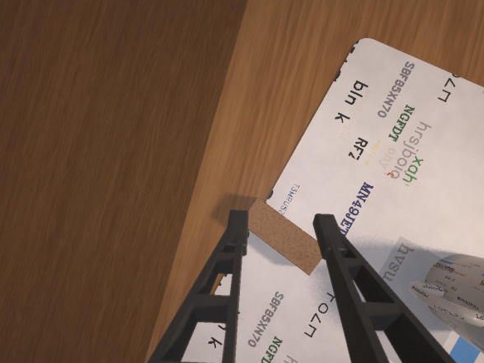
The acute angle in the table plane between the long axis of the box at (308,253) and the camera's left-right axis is 36°.
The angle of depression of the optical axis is 80°.
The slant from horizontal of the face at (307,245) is 0°.
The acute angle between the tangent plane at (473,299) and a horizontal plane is 88°.
